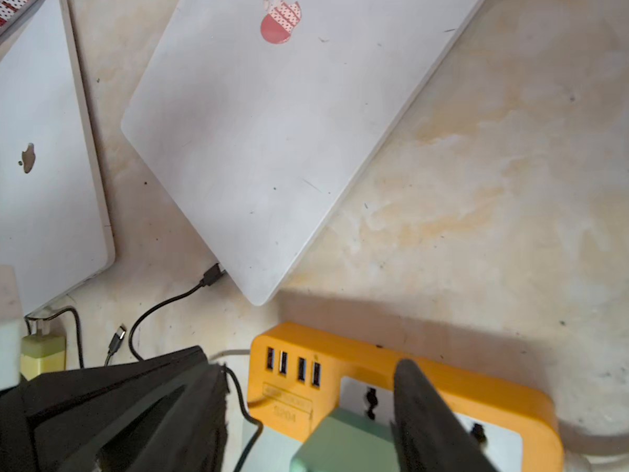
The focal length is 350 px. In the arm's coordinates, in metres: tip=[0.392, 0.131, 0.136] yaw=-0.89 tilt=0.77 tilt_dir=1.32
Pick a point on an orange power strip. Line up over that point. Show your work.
Orange power strip: pixel (313, 371)
Going straight down, the gripper lands at: (415, 315)
Gap right in the picture ≈ -0.051 m
Gap up in the picture ≈ -0.030 m
Picture right, in the arm's axes = (cos(yaw), sin(yaw)) = (cos(-0.89), sin(-0.89)) = (0.629, -0.777)
Picture up, in the arm's axes = (-sin(yaw), cos(yaw)) = (0.777, 0.629)
Move = gap right · picture right + gap up · picture up = -0.051 · (0.629, -0.777) + (-0.030) · (0.777, 0.629) = (-0.055, 0.021) m
Goal = tip + move = (0.392, 0.131) + (-0.055, 0.021) = (0.337, 0.152) m
Distance to move = √((-0.055)² + 0.021²) = 0.059 m
Lined up already (within 0.02 m)? 0.059 ≥ 0.02, so no
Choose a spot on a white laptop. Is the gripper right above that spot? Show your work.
White laptop: pixel (47, 198)
Going straight down, the gripper lands at: (415, 315)
Gap right in the picture ≈ -0.379 m
Gap up in the picture ≈ 0.079 m
Picture right, in the arm's axes = (cos(yaw), sin(yaw)) = (cos(-0.89), sin(-0.89)) = (0.629, -0.777)
Picture up, in the arm's axes = (-sin(yaw), cos(yaw)) = (0.777, 0.629)
Move = gap right · picture right + gap up · picture up = -0.379 · (0.629, -0.777) + 0.079 · (0.777, 0.629) = (-0.177, 0.344) m
Goal = tip + move = (0.392, 0.131) + (-0.177, 0.344) = (0.215, 0.475) m
Distance to move = √((-0.177)² + 0.344²) = 0.387 m
Lined up (within 0.02 m)? 0.387 ≥ 0.02, so no
